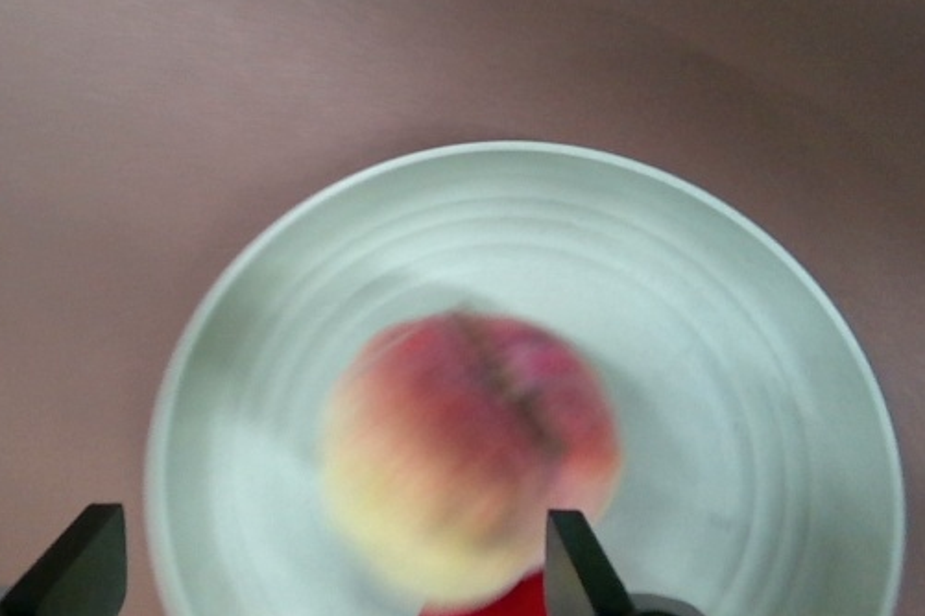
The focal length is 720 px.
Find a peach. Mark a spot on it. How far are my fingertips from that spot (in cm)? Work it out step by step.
Where the fingertips would meet: at (341, 524), depth ≈ 16.4 cm
Peach: at (471, 423), depth ≈ 19.2 cm
Forward = object depth - fingertip depth = 19.2 - 16.4 = 2.8 cm
Right of the fingertips ≈ 3.3 cm
Down from the fingertips ≈ -1.7 cm
Distance = √(forward² + right² + down²) = √(2.8² + 3.3² + (-1.7)²) = 4.6 cm
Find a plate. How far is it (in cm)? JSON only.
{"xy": [759, 506], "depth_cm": 23.2}
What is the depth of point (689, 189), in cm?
22.1
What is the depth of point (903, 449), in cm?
23.0
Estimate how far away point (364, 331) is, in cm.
24.8
